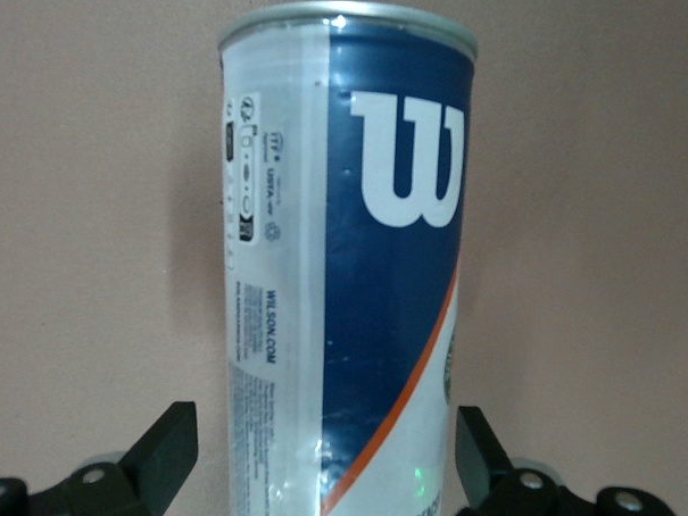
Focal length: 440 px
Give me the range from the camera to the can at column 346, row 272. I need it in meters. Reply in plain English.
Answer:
The z-distance from the camera to the can at column 346, row 272 is 0.106 m.
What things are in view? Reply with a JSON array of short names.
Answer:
["Wilson can", "two black gripper fingers", "plain beige surface"]
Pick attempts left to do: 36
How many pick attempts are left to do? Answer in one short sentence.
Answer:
There are 36 pick attempts left to do.
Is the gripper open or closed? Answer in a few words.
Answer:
It is open.
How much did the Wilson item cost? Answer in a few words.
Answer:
Can't tell from the photo.
